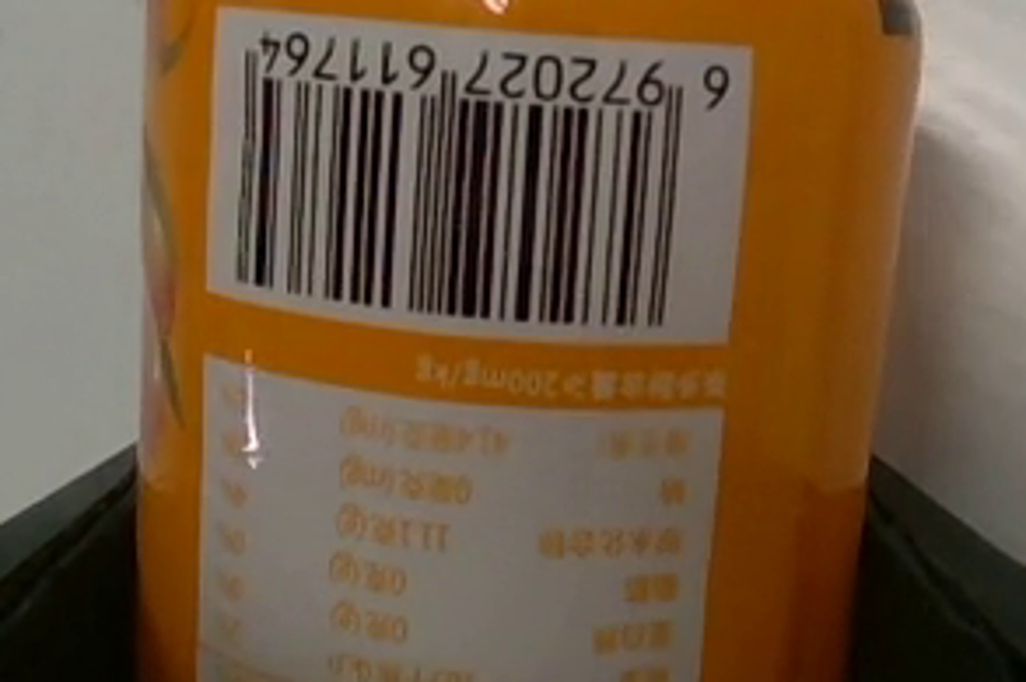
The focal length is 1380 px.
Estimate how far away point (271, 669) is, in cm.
10.1
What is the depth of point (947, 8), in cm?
15.8
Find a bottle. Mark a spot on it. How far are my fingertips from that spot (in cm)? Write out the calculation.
Where the fingertips would meet: pixel (506, 467), depth ~ 14.9 cm
Bottle: pixel (520, 222), depth ~ 9.3 cm
Forward = object depth - fingertip depth = 9.3 - 14.9 = -5.6 cm
Right of the fingertips ~ 0.3 cm
Down from the fingertips ~ -2.3 cm
Distance = sqrt(forward**2 + right**2 + down**2) = sqrt((-5.6)**2 + 0.3**2 + (-2.3)**2) = 6.1 cm
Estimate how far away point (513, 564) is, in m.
0.097
